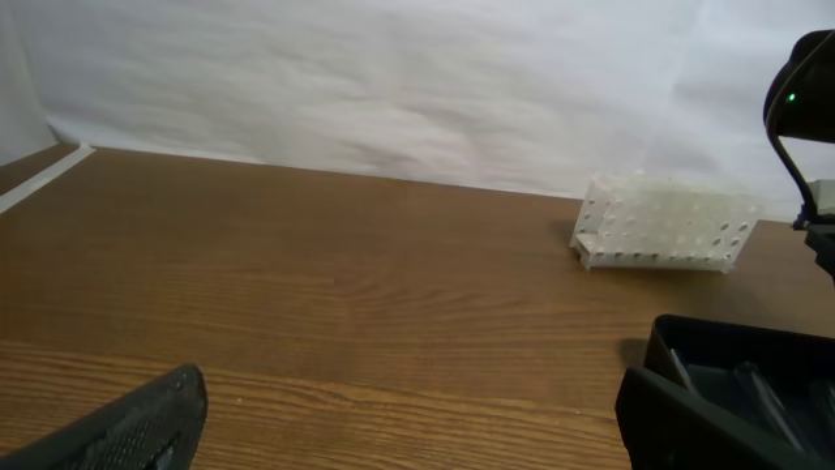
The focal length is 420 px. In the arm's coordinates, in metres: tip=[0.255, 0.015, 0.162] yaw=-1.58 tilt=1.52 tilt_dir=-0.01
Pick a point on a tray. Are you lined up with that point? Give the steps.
Tray: at (731, 372)
Where the gripper would land, going straight down: below the image
Gap right in the image: about 0.273 m
Gap up in the image: about 0.187 m
Image right, in the arm's axes = (cos(yaw), sin(yaw)) = (cos(-1.58), sin(-1.58)) = (-0.009, -1.000)
Image up, in the arm's axes = (-sin(yaw), cos(yaw)) = (1.000, -0.009)
Move = gap right * image right + gap up * image up = 0.273 * (-0.009, -1.000) + 0.187 * (1.000, -0.009) = (0.185, -0.275) m
New position = tip + move = (0.255, 0.015) + (0.185, -0.275) = (0.440, -0.260) m
Distance to move = sqrt(0.185^2 + (-0.275)^2) = 0.331 m
Lined up (within 0.02 m)? 0.331 >= 0.02, so no
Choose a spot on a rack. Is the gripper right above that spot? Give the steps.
Rack: at (666, 225)
Where the gripper would land, going straight down: below the image
Gap right in the image: about 0.270 m
Gap up in the image: about 0.334 m
Image right, in the arm's axes = (cos(yaw), sin(yaw)) = (cos(-1.58), sin(-1.58)) = (-0.009, -1.000)
Image up, in the arm's axes = (-sin(yaw), cos(yaw)) = (1.000, -0.009)
Move = gap right * image right + gap up * image up = 0.270 * (-0.009, -1.000) + 0.334 * (1.000, -0.009) = (0.332, -0.273) m
New position = tip + move = (0.255, 0.015) + (0.332, -0.273) = (0.587, -0.258) m
Distance to move = sqrt(0.332^2 + (-0.273)^2) = 0.430 m
Lined up (within 0.02 m)? 0.430 >= 0.02, so no
